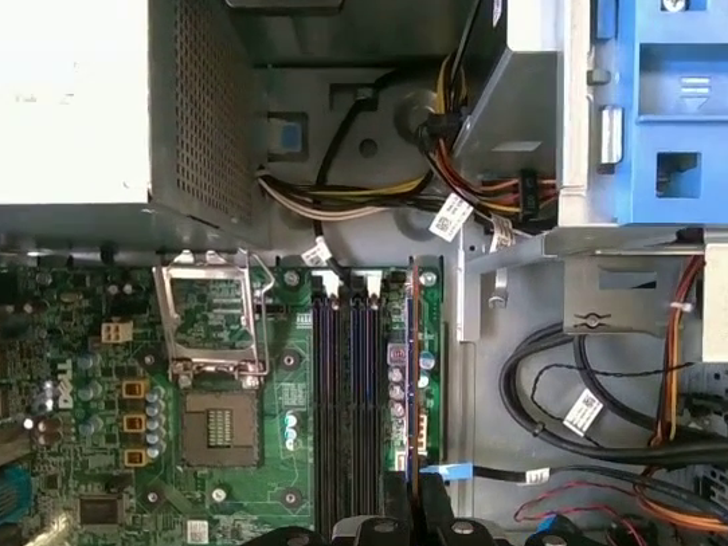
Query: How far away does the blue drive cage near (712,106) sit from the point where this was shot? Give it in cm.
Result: 13.0 centimetres.
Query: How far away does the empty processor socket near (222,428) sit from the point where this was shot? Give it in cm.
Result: 28.4 centimetres.
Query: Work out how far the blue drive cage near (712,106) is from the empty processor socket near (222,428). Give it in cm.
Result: 25.2 centimetres.
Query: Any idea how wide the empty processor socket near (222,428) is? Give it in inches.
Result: 1.6 inches.
